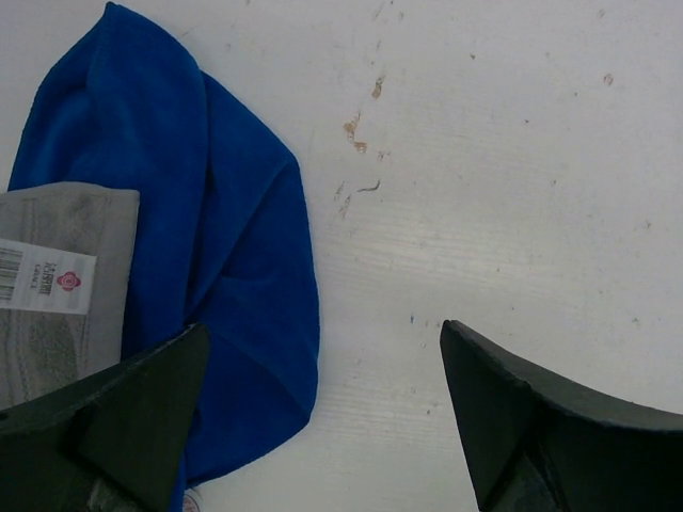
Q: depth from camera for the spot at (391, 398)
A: Looks like 10.8 inches.
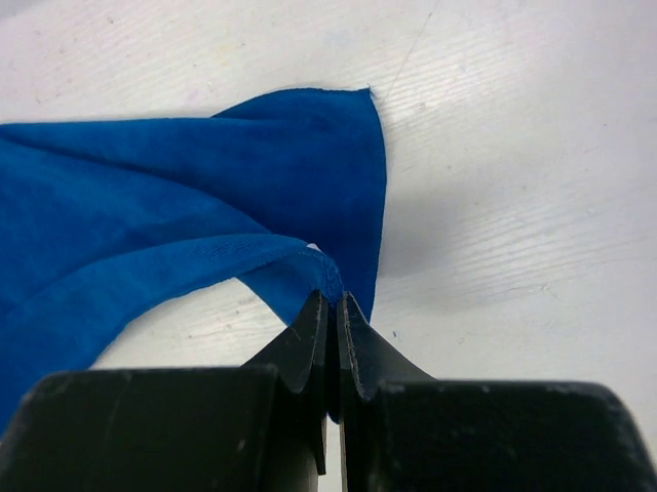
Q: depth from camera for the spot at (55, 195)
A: Looks like 11.2 inches.
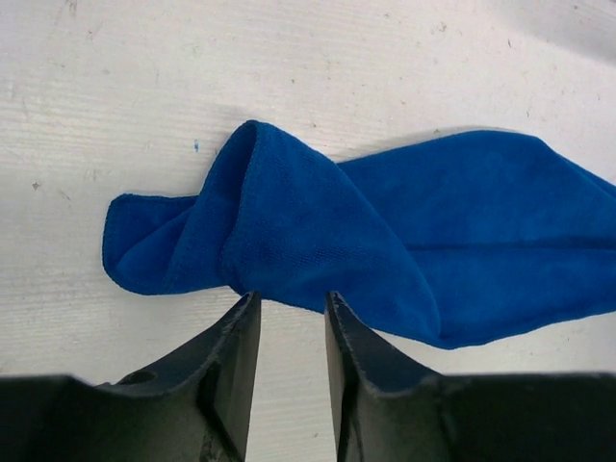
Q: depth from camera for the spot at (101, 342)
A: Looks like 7.8 inches.
